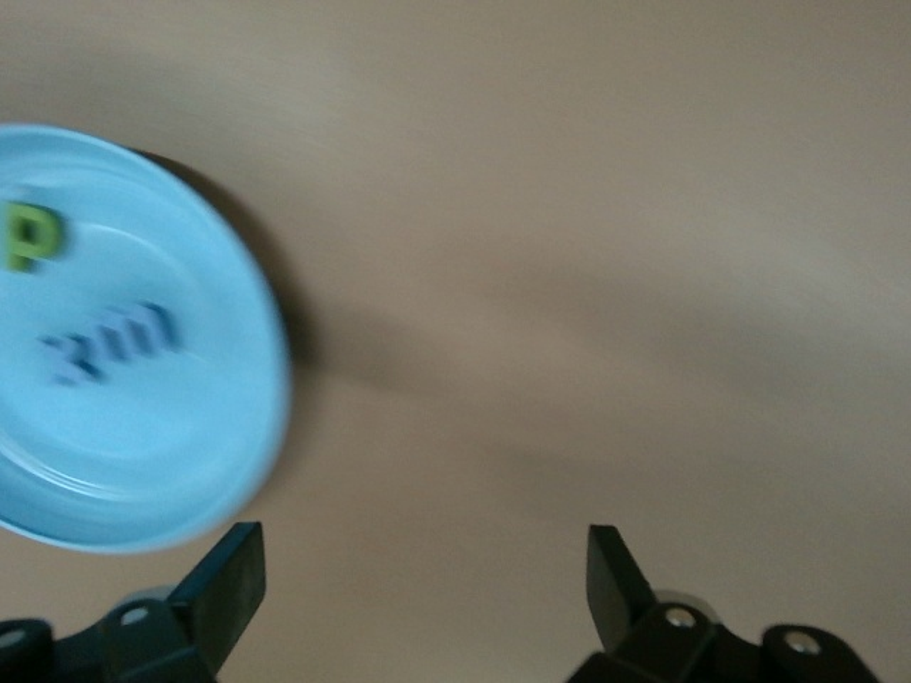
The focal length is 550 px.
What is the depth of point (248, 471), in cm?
26.1
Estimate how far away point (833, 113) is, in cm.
23.5
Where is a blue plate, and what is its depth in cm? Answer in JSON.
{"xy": [147, 387], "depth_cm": 27.3}
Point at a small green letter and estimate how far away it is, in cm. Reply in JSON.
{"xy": [33, 228], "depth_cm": 25.2}
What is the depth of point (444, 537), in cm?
29.4
